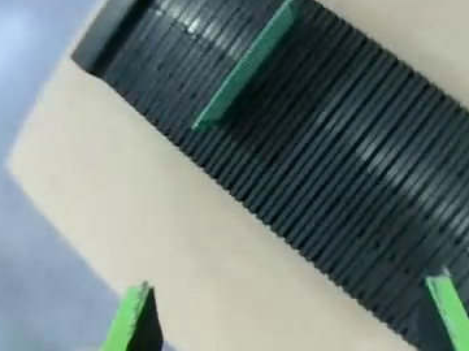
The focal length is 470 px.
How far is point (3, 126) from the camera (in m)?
1.654
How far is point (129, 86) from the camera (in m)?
0.428
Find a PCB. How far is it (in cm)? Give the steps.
Pixel: (244, 63)
Endpoints: (201, 127), (295, 3)
Size in the image = sqrt((295 - 201)^2 + (127 - 3)^2) = 156 px
Physical size: about 12.4 cm
Depth = focal length * physical size / size in the image = 470 * 12.4 / 156 = 37.4 cm
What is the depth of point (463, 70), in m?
0.377
